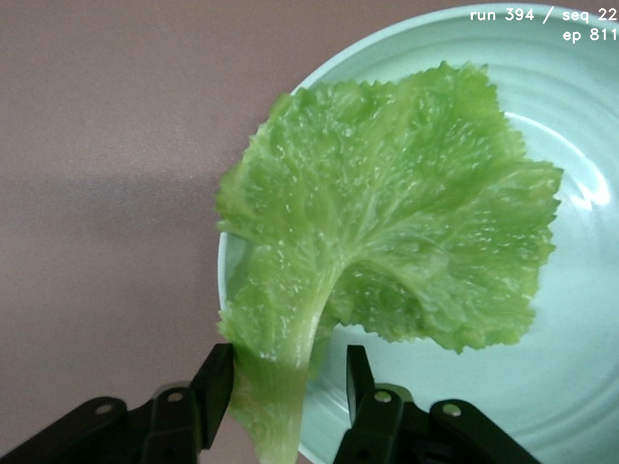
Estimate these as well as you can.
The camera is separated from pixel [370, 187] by 13.4 centimeters.
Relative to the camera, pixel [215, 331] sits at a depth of 18.5 centimeters.
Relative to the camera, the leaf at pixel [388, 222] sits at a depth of 13.5 centimeters.
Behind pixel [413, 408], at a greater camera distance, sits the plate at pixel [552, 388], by 4.4 centimeters.
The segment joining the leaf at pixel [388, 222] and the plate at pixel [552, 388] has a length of 10.8 centimeters.
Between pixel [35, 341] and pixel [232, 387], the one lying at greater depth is pixel [35, 341].
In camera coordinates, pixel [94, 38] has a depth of 17.6 centimeters.
